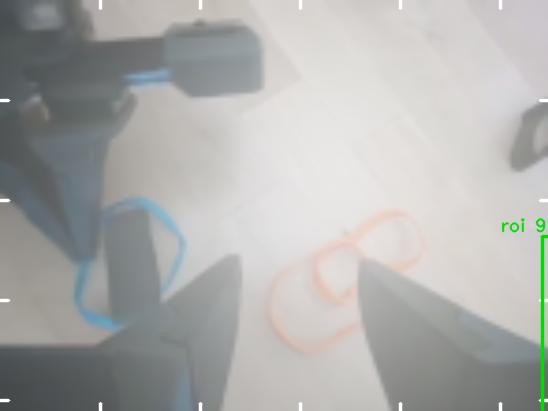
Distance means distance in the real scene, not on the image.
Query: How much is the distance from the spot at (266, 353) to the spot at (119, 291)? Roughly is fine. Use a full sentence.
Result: Taking depth into account, the spot at (266, 353) and the spot at (119, 291) are 0.08 m apart.
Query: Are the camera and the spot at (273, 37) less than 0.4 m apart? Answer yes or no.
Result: Yes
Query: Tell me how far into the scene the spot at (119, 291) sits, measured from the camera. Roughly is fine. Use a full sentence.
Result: The spot at (119, 291) appears at a camera distance of 0.16 m.
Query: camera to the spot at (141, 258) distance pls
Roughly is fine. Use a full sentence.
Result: Seen from the camera, the spot at (141, 258) lies at a depth of 0.17 m.
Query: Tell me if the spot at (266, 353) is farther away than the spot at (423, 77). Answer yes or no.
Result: No
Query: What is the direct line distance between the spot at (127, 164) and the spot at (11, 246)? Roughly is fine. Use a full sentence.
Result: As the crow flies, the spot at (127, 164) to the spot at (11, 246) is 0.07 m.
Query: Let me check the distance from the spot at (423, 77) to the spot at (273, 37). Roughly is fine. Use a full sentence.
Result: In the real scene, the spot at (423, 77) and the spot at (273, 37) are separated by 0.10 m, point to point.
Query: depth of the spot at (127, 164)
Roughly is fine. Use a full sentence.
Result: From the lens, the spot at (127, 164) is about 0.20 m away.
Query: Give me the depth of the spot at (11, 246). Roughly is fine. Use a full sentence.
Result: In camera coordinates, the spot at (11, 246) has a depth of 0.18 m.
